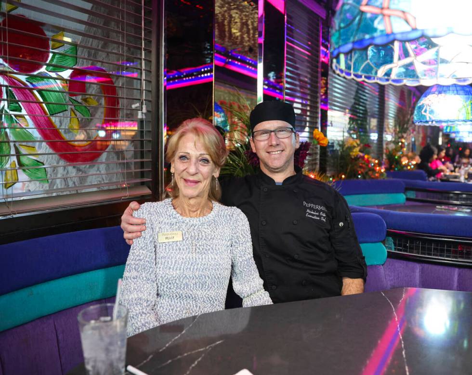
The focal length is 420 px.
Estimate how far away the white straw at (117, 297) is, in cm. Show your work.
Opposite edges: (119, 278), (114, 320)
Actual size ≈ 8.1 cm
Size in pixels = sqrt((119 - 114)^2 + (320 - 278)^2) = 42 px
Distance = focal length * actual size / size in pixels = 420 * 8.1 / 42 = 81.0 cm
